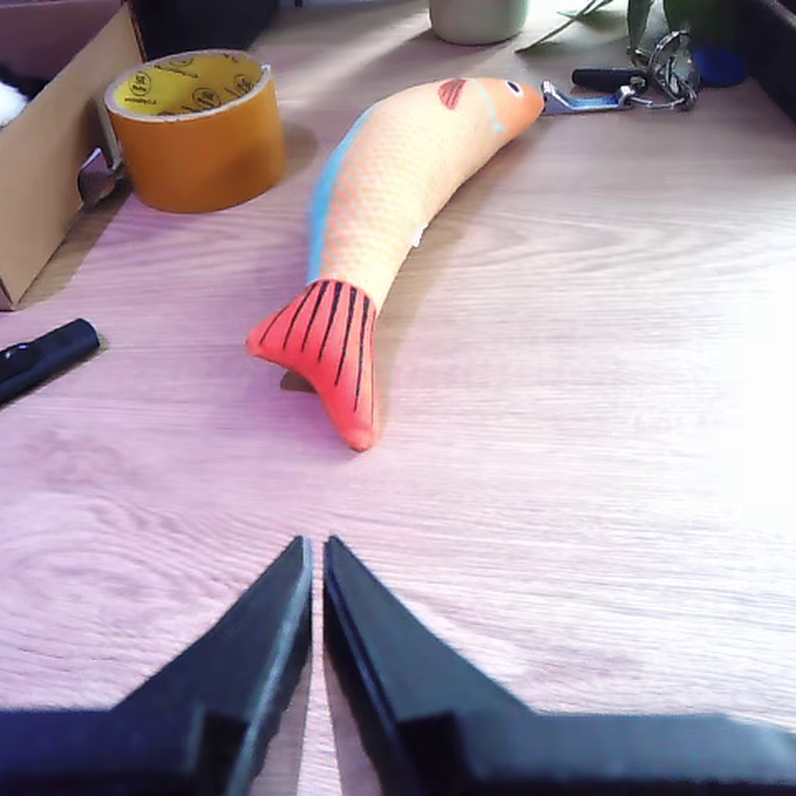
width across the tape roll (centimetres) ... 8
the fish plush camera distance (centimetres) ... 30
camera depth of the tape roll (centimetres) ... 36
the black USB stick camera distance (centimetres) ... 30
